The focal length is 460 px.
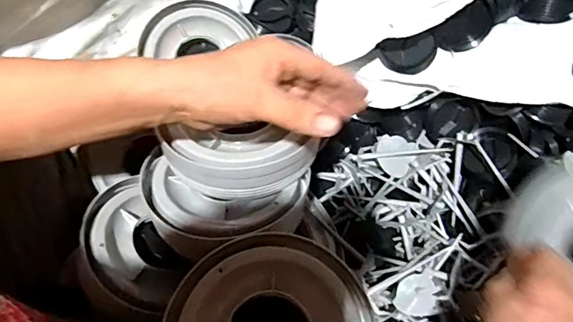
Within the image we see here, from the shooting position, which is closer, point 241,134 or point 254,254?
point 254,254

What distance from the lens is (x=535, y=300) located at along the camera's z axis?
35.3cm

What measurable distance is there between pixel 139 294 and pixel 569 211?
15.78 inches

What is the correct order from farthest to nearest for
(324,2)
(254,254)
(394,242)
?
(394,242) > (324,2) > (254,254)

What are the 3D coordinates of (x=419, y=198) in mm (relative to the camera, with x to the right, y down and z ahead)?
(179, 50, 607)

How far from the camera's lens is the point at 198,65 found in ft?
0.984

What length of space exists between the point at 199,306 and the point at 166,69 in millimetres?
183

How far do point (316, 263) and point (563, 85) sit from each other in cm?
40.7

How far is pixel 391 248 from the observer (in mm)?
596

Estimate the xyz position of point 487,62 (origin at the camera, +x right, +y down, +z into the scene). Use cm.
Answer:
(25.4, -12.5, 56.4)

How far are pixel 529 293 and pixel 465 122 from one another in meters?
0.302

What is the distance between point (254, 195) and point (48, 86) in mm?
196

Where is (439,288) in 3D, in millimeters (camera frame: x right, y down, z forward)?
(185, 155, 553)

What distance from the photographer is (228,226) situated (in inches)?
16.02

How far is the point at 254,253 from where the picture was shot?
378 millimetres

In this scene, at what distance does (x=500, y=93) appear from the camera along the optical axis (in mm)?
557

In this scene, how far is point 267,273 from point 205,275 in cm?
5.0

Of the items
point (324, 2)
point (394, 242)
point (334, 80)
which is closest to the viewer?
point (334, 80)

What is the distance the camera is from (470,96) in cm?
55.6

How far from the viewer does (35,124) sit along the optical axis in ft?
1.029

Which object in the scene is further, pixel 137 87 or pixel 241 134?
pixel 241 134

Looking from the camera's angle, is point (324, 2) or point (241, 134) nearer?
point (241, 134)

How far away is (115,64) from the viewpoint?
0.308 meters
